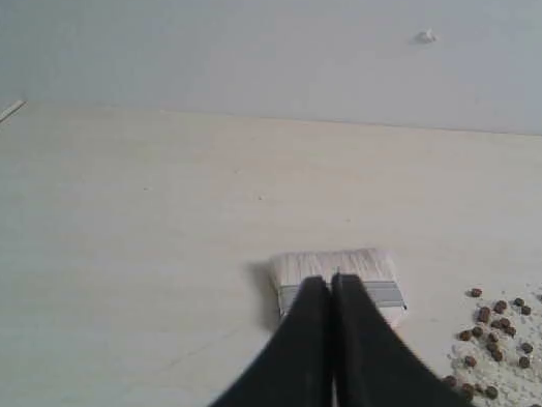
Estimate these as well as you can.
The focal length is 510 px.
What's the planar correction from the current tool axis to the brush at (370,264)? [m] 0.038 m to the right; 0.153 m down.
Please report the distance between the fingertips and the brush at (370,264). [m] 0.324 m.
